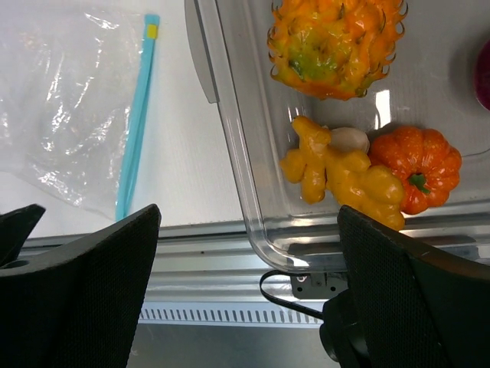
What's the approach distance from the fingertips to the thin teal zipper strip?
Close to 0.190 meters.

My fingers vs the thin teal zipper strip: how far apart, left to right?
Approximately 0.156 meters left.

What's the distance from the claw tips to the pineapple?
0.141 meters, roughly.

